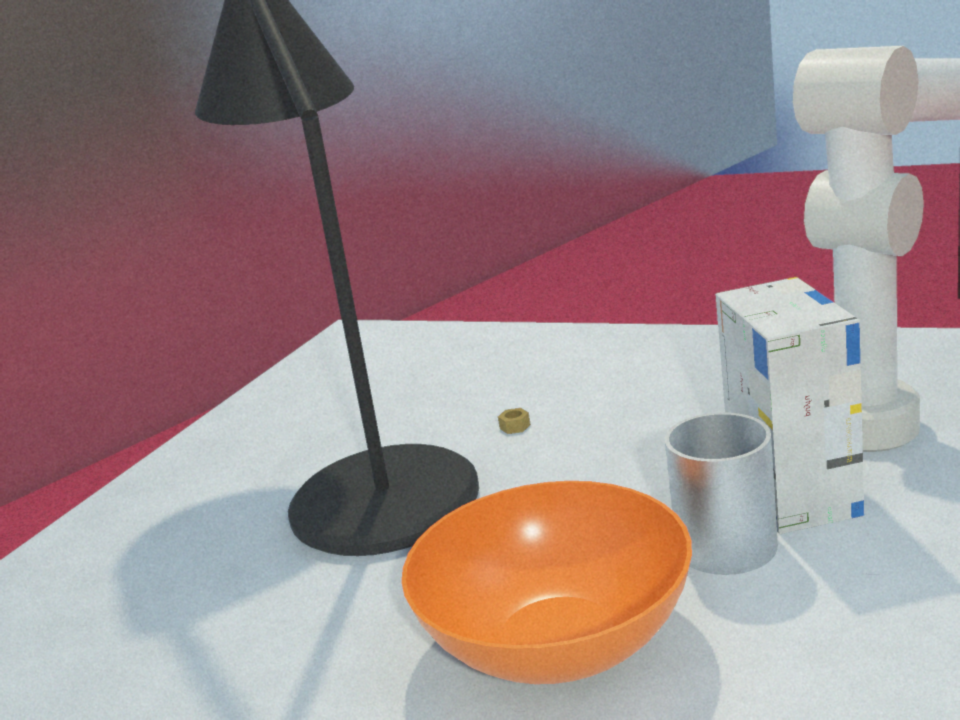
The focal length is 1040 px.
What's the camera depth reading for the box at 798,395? 712 millimetres.
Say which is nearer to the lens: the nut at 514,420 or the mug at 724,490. The mug.
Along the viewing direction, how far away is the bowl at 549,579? 731 millimetres.
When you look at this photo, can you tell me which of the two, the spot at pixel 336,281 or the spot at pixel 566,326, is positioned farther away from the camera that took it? The spot at pixel 566,326.
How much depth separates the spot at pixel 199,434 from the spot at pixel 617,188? 3650 millimetres.
